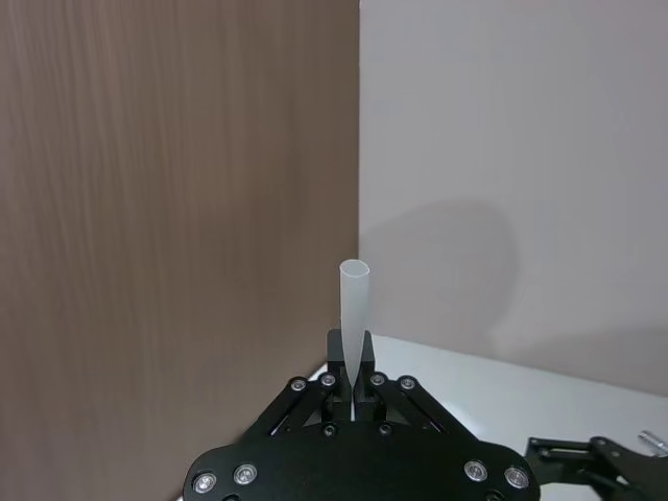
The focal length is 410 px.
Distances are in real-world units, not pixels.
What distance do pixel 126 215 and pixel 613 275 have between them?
624 mm

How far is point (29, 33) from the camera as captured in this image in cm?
25.9

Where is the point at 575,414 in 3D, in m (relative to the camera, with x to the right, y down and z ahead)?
(0.329, 0.220, 0.551)

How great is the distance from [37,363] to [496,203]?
59.4 centimetres

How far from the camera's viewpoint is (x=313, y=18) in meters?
0.534

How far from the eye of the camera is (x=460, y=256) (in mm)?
676

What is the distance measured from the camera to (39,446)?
0.291 meters

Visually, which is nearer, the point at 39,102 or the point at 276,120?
the point at 39,102

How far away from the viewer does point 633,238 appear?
0.558 meters

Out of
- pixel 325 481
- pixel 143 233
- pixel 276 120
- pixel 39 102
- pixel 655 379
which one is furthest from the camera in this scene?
pixel 655 379

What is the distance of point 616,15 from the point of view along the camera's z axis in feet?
1.632

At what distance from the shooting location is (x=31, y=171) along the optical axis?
269 millimetres

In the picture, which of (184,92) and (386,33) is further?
(386,33)

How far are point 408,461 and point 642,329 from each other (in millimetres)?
643

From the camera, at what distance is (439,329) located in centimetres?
72.5

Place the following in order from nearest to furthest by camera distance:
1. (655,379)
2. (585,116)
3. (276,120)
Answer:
(276,120), (585,116), (655,379)

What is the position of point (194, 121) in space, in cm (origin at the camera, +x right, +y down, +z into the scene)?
(-13.0, -12.4, 38.5)

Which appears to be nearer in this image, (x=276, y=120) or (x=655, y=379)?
(x=276, y=120)

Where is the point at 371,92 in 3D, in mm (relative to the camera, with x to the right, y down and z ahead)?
(62, -261, 667)

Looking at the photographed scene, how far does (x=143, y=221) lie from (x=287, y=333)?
0.283m

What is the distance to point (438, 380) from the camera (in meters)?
0.631

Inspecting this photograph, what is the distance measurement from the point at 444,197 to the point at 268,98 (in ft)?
1.075
